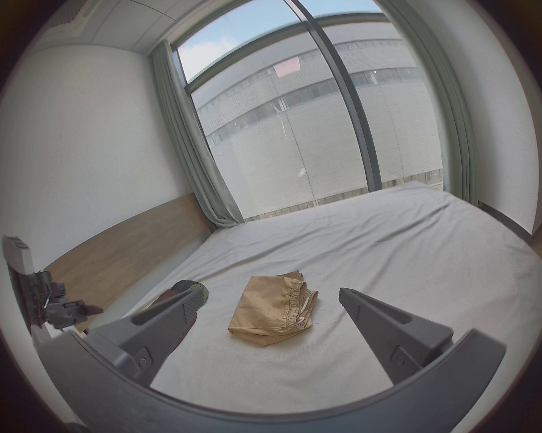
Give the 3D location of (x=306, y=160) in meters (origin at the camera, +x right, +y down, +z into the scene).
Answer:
(0.317, -0.489, 1.214)

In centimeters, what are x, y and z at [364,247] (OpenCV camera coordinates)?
(37.9, 12.6, 52.0)

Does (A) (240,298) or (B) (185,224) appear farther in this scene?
(B) (185,224)

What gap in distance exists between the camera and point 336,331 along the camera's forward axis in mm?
282

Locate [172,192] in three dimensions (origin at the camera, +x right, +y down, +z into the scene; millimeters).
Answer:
(-922, -220, 1211)

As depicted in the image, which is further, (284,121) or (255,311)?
(284,121)

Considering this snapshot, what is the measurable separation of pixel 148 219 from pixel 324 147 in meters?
1.54

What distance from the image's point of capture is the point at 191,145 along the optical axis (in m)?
1.22

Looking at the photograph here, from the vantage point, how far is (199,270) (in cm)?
82.3

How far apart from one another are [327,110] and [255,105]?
0.65 m

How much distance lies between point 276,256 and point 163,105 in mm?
1844

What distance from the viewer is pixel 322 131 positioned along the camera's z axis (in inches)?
43.26

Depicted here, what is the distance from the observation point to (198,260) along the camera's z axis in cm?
97.4

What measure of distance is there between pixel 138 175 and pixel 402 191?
2030mm

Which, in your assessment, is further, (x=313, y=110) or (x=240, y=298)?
(x=313, y=110)

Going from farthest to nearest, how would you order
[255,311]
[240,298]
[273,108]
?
[273,108] > [240,298] > [255,311]

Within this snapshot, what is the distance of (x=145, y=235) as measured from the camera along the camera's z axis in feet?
2.83

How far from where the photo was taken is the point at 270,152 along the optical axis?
126.3cm

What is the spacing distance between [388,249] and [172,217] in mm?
1454

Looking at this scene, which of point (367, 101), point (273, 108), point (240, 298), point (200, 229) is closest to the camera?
point (240, 298)

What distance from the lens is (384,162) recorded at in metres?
0.96

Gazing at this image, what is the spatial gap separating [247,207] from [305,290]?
1183mm

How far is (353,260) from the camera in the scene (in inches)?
19.23
